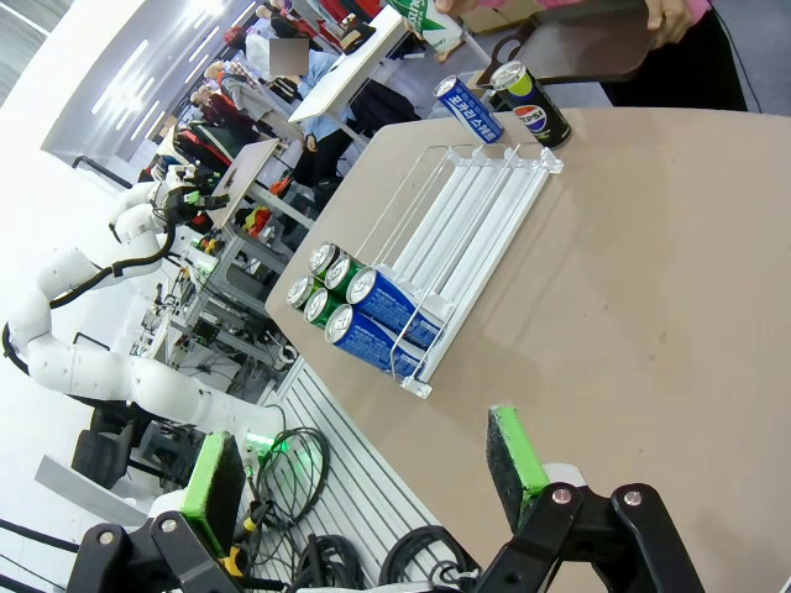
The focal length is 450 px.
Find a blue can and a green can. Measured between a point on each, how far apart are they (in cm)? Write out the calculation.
Blue can: at (352, 332), depth ≈ 52.2 cm
Green can: at (323, 303), depth ≈ 56.8 cm
Gap across the image ≈ 5.4 cm
Depth gap = 56.8 - 52.2 = 4.6 cm
Straight-line distance = √(gap across the image² + depth gap²) = √(5.4² + 4.6²) = 7.1 cm
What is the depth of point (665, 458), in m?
0.334
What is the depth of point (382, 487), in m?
0.805
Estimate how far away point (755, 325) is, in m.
0.310
